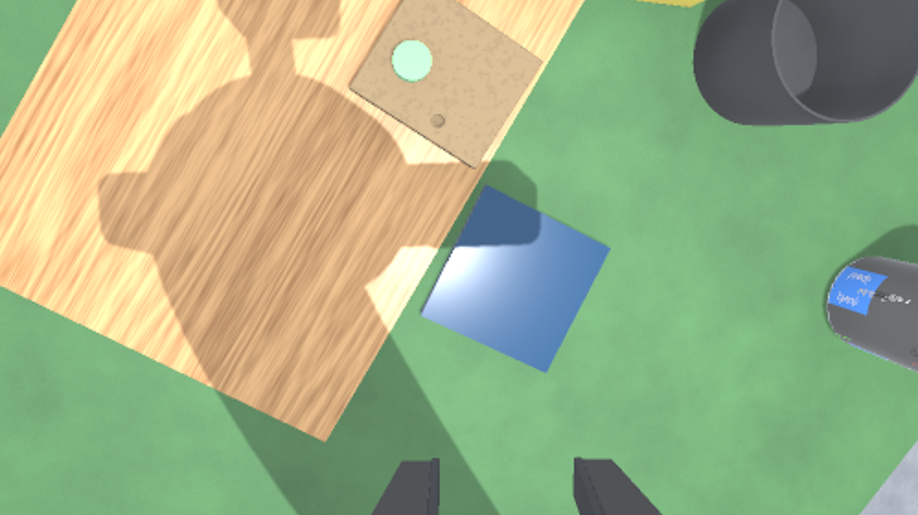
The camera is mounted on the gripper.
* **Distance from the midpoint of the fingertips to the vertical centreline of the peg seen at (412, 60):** 0.110m
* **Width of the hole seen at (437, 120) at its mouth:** 0.007m
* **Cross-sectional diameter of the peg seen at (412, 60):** 0.018m
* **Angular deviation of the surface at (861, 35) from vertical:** 1°
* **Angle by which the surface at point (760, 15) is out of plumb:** 0°
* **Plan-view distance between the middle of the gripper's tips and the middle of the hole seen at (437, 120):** 0.083m
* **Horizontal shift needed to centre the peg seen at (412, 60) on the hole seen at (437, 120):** 0.029m
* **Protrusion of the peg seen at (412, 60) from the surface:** 0.009m
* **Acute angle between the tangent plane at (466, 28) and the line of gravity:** 90°
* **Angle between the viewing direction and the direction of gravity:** 13°
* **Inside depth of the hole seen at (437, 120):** 0.004m
